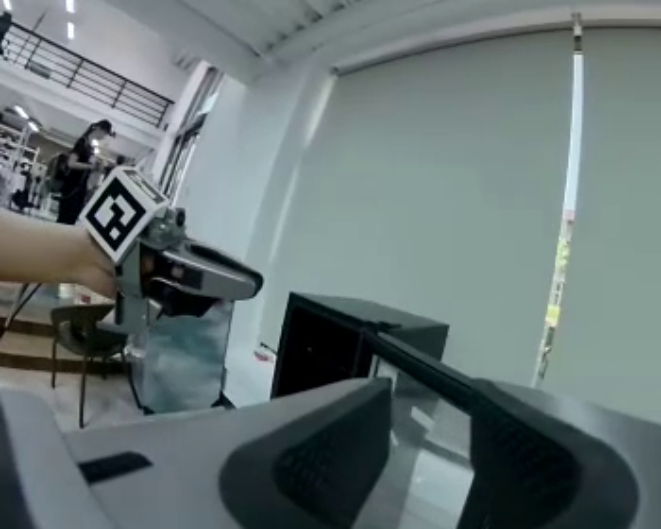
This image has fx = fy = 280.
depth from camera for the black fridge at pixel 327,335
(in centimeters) 96.6
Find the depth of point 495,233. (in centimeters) 100.9
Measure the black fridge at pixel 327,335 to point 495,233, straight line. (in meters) 0.761
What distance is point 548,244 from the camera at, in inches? 33.3
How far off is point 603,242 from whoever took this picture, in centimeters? 69.0
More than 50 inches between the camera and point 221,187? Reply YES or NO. YES
